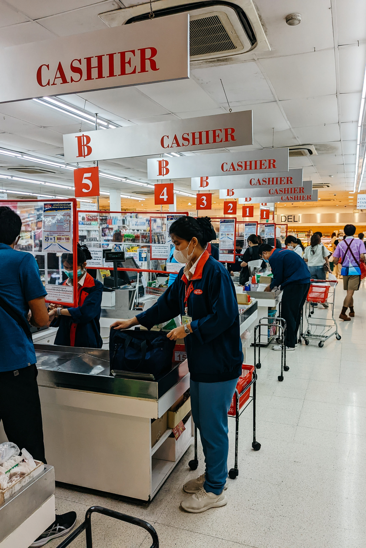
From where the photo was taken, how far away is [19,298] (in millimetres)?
2064

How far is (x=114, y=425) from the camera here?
2.52m

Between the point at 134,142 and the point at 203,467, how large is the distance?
3962 mm

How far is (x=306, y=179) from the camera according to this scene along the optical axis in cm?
1456

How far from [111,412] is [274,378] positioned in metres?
2.91

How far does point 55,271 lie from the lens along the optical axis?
3037 mm

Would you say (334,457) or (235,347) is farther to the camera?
(334,457)

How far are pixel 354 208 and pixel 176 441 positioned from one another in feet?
88.2

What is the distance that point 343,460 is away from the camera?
3061mm

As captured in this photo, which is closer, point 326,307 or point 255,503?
point 255,503

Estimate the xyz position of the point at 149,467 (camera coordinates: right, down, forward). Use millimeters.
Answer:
(-220, 1262, 2457)

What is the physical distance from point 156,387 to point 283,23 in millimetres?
3774

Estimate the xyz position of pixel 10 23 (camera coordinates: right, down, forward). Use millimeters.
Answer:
(-1757, -2553, 3857)

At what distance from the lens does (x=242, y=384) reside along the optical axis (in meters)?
3.01

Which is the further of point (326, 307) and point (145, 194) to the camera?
point (145, 194)

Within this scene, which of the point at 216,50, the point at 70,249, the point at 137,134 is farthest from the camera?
the point at 137,134

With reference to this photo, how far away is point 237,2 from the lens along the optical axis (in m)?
3.17

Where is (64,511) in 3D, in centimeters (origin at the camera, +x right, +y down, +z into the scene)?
(-78, 155, 247)

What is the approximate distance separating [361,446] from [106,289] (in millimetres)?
4589

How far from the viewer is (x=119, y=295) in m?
6.19

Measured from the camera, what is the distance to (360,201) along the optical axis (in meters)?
16.3

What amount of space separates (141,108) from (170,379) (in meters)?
5.29

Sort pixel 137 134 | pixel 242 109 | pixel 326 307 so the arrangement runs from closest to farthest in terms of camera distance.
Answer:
1. pixel 137 134
2. pixel 242 109
3. pixel 326 307
